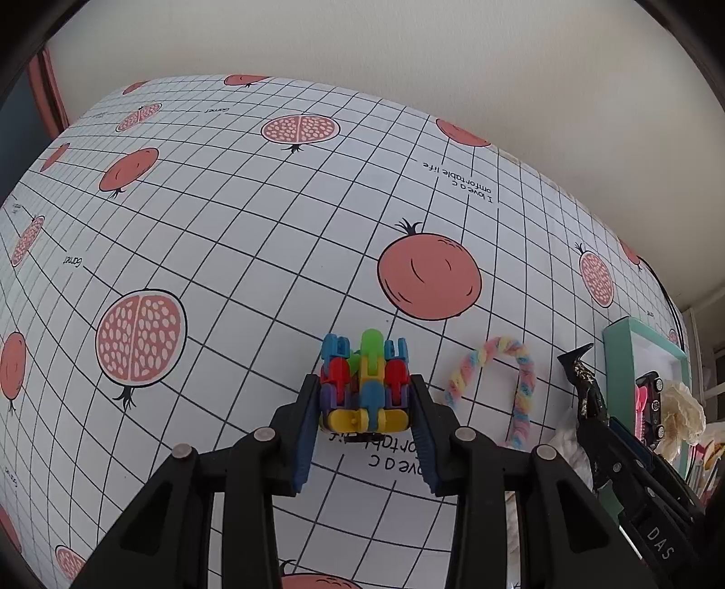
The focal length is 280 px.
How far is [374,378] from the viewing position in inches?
3.82

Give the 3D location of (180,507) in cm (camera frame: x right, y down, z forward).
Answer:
(-4.2, 4.6, 4.2)

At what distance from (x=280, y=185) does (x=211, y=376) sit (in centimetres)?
13.3

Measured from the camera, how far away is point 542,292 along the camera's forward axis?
0.18 m

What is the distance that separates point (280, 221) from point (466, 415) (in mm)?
158

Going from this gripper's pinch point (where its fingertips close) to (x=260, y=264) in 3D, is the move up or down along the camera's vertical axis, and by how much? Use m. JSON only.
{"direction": "up", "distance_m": 0.060}

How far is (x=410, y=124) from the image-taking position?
0.24 meters

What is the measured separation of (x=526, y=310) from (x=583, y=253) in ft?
0.41

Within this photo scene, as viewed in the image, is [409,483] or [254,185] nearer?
[409,483]

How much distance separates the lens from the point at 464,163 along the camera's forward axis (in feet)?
0.74

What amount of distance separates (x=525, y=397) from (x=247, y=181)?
0.23 metres

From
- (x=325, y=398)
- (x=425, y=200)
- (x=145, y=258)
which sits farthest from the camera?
(x=425, y=200)

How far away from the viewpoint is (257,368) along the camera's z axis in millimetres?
128

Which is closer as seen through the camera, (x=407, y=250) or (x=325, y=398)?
(x=325, y=398)

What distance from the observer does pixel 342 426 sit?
0.10 meters

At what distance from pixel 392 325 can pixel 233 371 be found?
8.6 cm

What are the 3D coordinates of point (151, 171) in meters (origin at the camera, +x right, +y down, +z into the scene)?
(-0.179, -0.119, 0.166)

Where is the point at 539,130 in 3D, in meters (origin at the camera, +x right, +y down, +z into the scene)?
(0.219, -0.220, 0.235)

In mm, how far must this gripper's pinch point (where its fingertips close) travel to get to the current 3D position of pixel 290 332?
43

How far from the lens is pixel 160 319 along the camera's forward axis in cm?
12.6

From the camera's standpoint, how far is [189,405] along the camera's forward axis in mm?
113

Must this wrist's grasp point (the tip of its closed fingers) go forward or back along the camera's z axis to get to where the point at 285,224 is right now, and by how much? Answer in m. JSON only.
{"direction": "forward", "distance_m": 0.033}

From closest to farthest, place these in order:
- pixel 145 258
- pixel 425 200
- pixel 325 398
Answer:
pixel 325 398 → pixel 145 258 → pixel 425 200

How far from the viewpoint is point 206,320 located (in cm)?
13.1

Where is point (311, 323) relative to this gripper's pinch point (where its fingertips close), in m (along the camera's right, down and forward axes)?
(-0.025, -0.028, 0.012)

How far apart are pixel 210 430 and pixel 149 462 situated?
0.04 meters

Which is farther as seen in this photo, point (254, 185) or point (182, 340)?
point (254, 185)
